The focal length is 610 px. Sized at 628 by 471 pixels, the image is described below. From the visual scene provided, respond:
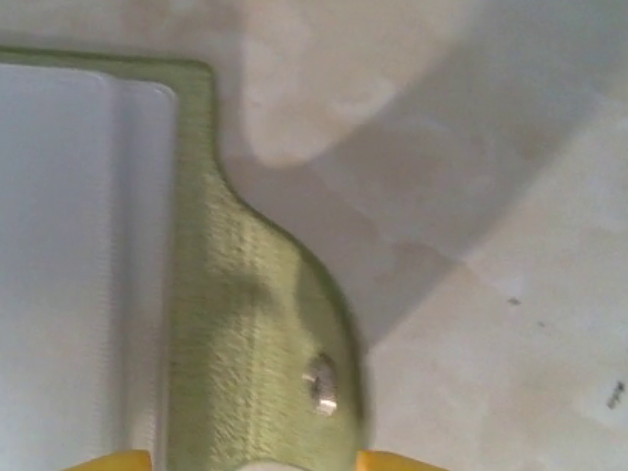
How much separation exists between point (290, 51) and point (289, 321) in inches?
2.05

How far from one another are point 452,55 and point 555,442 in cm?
8.6

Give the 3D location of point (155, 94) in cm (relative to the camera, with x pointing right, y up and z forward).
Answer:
(-2.9, 2.6, 11.0)

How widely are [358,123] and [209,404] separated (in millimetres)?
62

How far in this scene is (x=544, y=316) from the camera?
0.133m

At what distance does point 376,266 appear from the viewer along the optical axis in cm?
12.4

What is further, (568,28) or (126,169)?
(568,28)

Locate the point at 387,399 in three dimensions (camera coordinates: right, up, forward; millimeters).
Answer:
(15, -34, 127)

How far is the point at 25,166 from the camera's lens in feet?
0.326

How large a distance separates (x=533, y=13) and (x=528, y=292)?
57 mm

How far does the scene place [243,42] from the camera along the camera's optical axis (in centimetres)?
11.4

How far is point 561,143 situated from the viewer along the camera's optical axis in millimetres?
130

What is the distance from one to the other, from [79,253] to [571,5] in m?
0.108

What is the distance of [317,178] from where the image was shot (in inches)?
4.71

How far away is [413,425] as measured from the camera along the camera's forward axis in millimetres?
128

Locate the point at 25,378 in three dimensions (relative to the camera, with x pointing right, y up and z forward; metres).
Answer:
(-0.051, -0.025, 0.102)

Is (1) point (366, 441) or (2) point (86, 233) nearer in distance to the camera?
(2) point (86, 233)

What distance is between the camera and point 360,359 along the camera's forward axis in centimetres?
12.4

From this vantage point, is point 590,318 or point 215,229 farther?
point 590,318

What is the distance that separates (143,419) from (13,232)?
0.042 meters

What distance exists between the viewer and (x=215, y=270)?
113 millimetres
